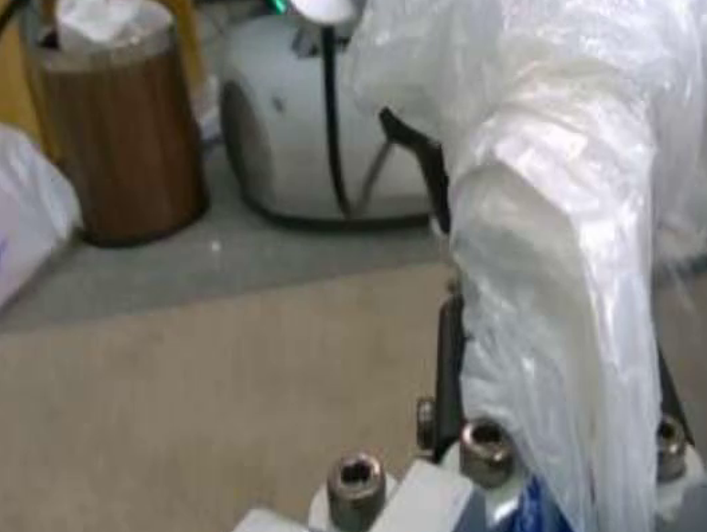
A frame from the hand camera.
> Work out how far the spot at [240, 255] is from the camera's viewpoint.
43.2 inches
> Find the distance between the spot at [230, 263] and the camera.
42.8 inches
> How much distance separates the camera from the spot at [684, 312]?
10.4 inches
> The spot at [404, 206] from the spot at [122, 531], distance?
21.8 inches
> From the camera, how far is the spot at [211, 157]?
55.5 inches
> What's the z-distance of the spot at [122, 531] from the camera?
27.5 inches
> What distance separates the spot at [287, 87] from the camera?
42.6 inches
> Estimate depth: the spot at [404, 206].
42.0 inches
